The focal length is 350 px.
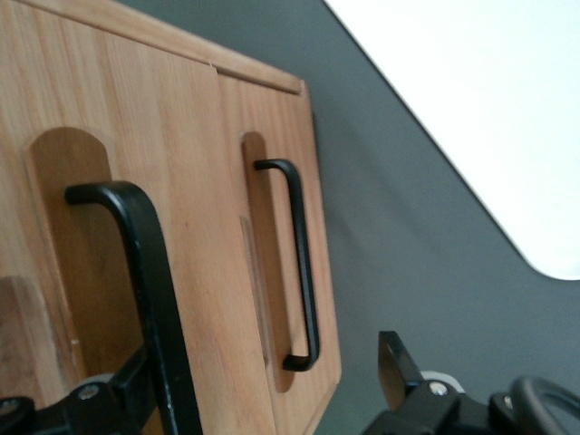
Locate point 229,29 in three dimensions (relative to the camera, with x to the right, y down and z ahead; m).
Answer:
(-0.074, -0.216, 0.397)

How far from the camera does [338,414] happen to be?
1.415 ft

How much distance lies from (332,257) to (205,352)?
0.752 feet

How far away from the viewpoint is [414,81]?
0.33 metres

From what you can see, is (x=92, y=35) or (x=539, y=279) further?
(x=539, y=279)

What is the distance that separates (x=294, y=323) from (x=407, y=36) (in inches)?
11.03

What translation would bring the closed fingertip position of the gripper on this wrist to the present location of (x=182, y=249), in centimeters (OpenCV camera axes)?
(-4.8, -3.7, 2.6)

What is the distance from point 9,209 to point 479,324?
37.6cm

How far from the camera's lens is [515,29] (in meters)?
0.29

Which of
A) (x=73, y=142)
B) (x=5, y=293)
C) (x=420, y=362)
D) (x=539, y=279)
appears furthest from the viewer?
(x=420, y=362)

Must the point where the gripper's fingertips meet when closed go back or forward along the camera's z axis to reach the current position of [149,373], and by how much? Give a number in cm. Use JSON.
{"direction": "back", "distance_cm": 3.6}

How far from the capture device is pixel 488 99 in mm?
305

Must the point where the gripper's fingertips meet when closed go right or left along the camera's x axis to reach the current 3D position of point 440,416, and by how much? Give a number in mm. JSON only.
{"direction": "right", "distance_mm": 45}

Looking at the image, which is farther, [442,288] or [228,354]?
[442,288]

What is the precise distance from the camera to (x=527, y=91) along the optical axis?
0.29m

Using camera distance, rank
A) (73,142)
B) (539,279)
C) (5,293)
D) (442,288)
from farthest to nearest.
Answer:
1. (442,288)
2. (539,279)
3. (73,142)
4. (5,293)

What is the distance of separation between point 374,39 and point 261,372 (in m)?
0.31

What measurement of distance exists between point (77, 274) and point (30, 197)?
1.26 inches

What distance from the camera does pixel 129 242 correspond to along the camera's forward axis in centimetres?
11.5

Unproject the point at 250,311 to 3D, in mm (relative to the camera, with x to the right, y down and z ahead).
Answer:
(-29, 62, 233)

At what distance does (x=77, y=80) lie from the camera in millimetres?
137

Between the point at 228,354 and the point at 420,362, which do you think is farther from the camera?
the point at 420,362

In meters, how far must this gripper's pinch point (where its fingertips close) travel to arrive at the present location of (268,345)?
0.11

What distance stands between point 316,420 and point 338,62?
356 millimetres

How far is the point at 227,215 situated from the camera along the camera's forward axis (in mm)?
219

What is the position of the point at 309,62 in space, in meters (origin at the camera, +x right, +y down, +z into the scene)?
(0.016, -0.163, 0.366)

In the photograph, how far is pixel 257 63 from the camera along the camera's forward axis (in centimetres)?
27.4
